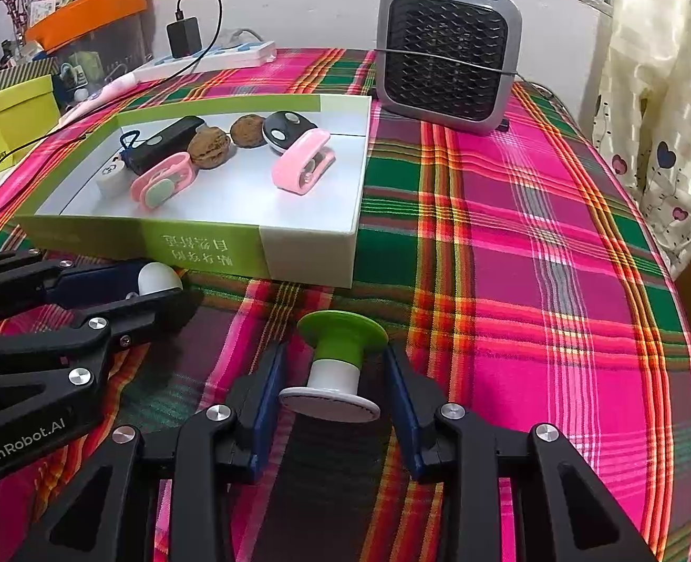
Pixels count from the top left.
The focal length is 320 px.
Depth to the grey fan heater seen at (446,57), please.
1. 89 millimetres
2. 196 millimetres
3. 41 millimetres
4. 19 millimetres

2

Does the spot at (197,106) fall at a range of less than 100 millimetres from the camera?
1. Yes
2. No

2

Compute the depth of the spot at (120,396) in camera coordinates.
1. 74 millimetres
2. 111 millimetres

2

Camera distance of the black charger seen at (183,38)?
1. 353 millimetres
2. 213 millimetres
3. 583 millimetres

1

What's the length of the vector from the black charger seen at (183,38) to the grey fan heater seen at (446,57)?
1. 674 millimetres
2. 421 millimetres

2

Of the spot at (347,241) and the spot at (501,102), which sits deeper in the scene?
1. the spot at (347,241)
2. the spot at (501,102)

2

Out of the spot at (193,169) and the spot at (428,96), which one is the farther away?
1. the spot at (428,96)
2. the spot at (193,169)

1

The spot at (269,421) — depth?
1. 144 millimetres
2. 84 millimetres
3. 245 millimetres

2

